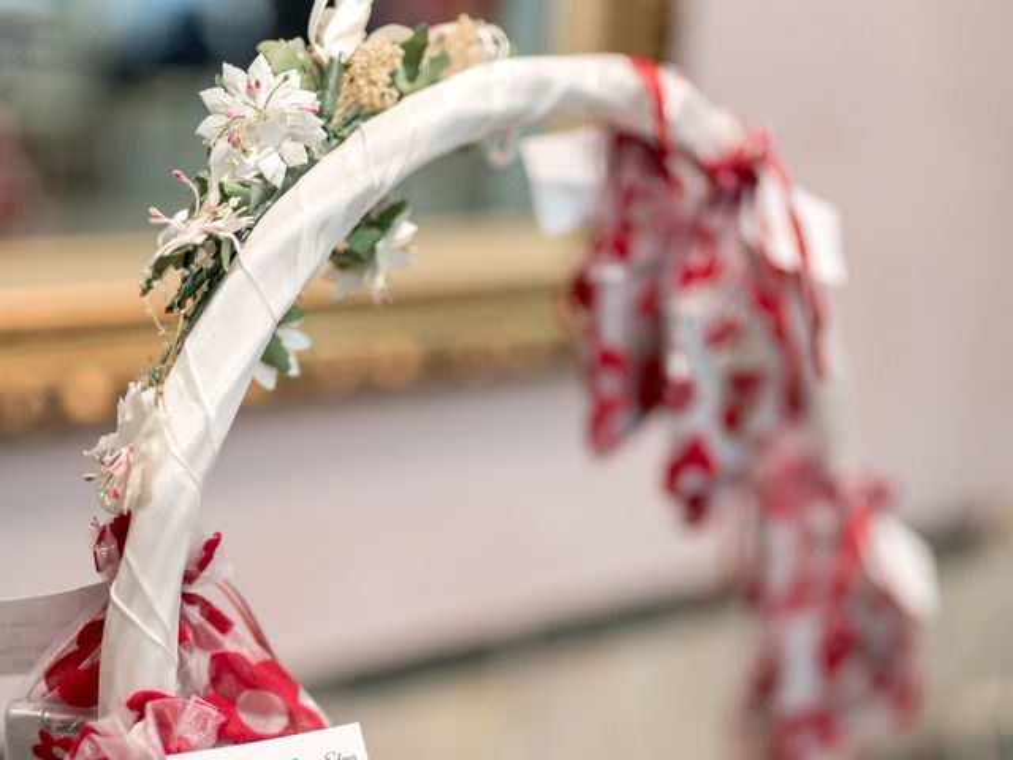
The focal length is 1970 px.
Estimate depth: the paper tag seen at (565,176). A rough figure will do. 95 cm.
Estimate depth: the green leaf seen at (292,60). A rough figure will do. 70 cm.
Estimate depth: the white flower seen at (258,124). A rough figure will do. 67 cm.
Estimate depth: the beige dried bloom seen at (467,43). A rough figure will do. 78 cm.
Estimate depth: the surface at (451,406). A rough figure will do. 142 cm.
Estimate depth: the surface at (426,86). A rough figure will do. 76 cm.
